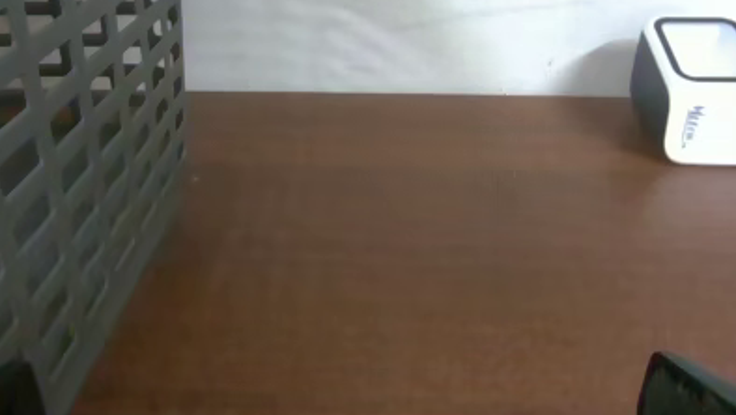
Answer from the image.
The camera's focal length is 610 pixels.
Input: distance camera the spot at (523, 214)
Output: ~0.449 m
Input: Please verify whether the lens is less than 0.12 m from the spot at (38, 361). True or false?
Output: false
